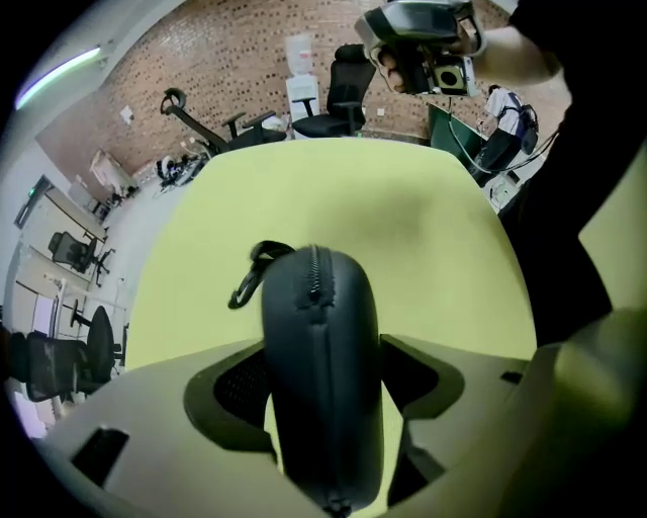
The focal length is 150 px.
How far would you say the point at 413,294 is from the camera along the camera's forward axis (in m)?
0.152

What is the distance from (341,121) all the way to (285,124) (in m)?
0.953

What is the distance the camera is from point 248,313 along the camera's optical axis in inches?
5.92

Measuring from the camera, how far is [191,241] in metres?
0.204

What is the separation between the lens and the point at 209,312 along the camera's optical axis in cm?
14.9

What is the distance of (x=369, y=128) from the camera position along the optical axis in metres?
1.383

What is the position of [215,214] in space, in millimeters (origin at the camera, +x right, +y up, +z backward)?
(-189, 77, -224)

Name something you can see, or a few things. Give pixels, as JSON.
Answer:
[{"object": "dark grey zippered pouch", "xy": [320, 354]}]

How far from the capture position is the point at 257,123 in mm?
816

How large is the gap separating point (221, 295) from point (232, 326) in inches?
1.59

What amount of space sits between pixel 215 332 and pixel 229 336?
0.020m

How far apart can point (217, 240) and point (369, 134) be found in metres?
1.998

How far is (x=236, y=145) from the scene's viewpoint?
0.835 m

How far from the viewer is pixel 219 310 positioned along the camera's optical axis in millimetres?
151

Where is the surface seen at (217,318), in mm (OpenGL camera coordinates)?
(-123, -66, -146)
